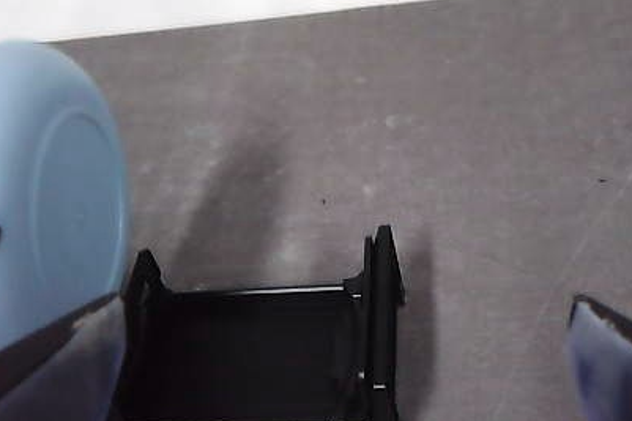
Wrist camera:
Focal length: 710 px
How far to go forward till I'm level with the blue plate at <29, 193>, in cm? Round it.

20

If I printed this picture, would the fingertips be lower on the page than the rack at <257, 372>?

no

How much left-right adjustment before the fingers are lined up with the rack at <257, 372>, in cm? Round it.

left by 6

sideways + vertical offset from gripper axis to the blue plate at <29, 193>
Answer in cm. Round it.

left by 15, down by 6

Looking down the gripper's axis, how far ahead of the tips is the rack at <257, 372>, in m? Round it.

0.29

